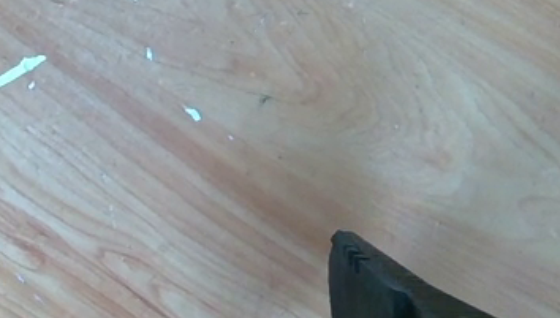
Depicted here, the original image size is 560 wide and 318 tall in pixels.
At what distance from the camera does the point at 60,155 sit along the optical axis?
0.244 metres

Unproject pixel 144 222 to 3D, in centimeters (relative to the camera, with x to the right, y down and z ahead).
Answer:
(-5.0, 2.3, 24.7)

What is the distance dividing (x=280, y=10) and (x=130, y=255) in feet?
0.341

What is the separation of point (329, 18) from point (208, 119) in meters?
0.054

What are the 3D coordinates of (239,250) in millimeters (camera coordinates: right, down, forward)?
(-15, 33, 247)

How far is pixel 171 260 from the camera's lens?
0.248 m

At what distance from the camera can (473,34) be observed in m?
0.234

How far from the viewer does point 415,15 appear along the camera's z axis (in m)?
0.234

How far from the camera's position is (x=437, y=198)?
0.795 ft

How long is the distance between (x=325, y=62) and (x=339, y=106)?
16mm

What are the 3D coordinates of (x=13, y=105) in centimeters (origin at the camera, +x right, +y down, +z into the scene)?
(-9.9, -2.0, 24.2)

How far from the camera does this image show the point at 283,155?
0.242 metres

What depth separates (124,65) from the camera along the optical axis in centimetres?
23.9

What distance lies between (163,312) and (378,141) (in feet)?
0.329

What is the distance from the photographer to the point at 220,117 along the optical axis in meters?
0.241

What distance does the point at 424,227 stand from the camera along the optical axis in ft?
0.800

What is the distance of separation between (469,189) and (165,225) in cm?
10.7
